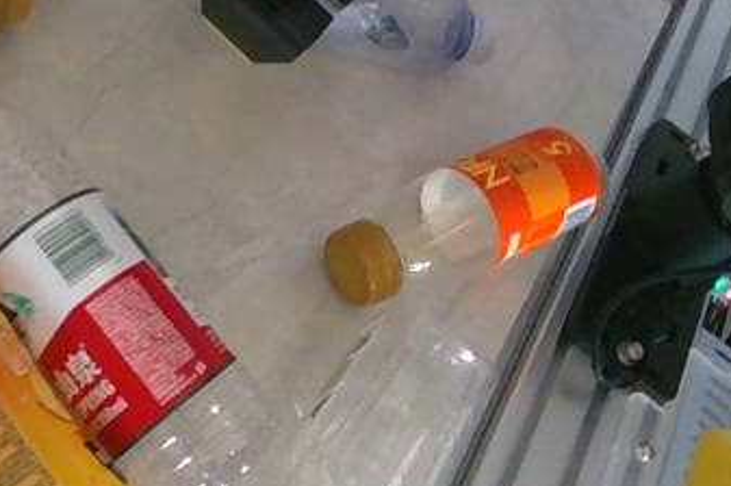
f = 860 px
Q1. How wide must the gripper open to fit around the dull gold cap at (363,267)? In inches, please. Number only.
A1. 1.5

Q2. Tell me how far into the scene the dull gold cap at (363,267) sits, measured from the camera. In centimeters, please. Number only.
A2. 40.1

